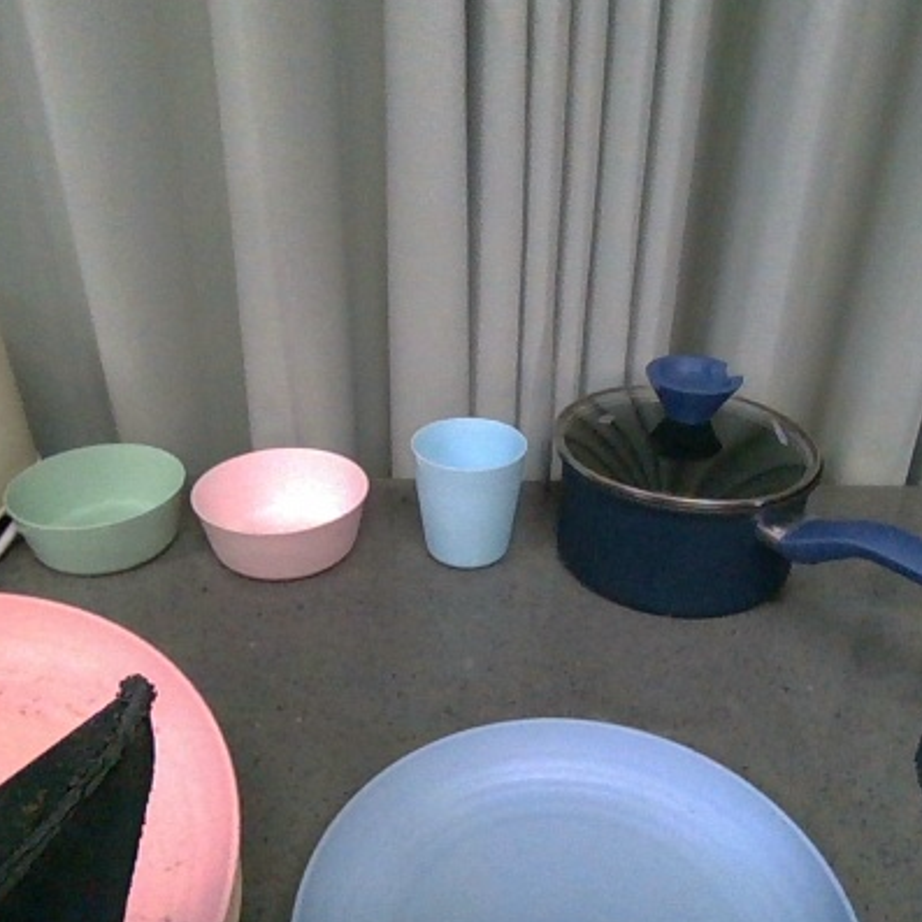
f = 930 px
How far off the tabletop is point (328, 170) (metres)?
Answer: ~0.228 m
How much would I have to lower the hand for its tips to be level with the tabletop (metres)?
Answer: ~0.274 m
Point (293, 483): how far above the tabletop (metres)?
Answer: ~0.023 m
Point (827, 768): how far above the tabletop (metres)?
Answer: ~0.000 m
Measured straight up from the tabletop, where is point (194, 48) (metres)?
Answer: ~0.299 m
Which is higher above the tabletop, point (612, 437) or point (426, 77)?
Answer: point (426, 77)
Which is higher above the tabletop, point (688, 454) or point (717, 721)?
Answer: point (688, 454)
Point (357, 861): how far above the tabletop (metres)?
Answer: ~0.018 m
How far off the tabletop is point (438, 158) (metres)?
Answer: ~0.241 m
